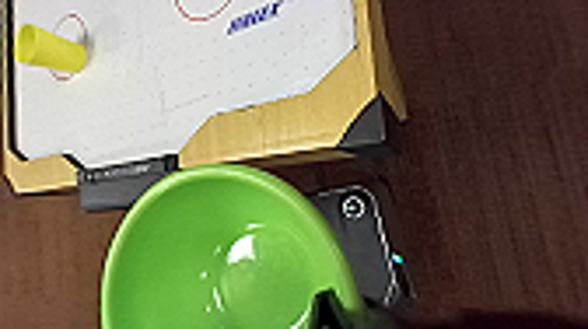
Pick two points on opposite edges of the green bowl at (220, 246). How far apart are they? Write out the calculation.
Real size ≈ 11.3 cm
Edge pixels: (110, 246), (337, 246)
Apparent size = 337 - 110 = 227 px
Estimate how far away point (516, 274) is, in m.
0.886
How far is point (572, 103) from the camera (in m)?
0.833
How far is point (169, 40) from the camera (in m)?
0.473
